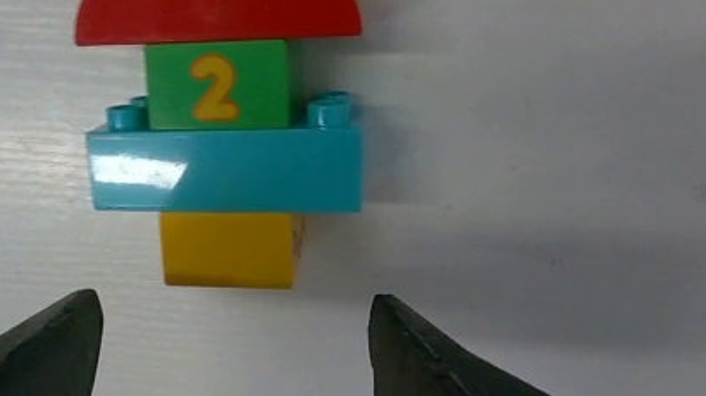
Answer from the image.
### If you swept your eyes up from the bottom edge of the picture, which of the orange-yellow brick at <210, 248> or the green brick at <217, 85> would you come to first?
A) the orange-yellow brick B) the green brick
A

### Swinging the camera left or right: which one points it more at the green brick at <217, 85>?
A) left B) right
A

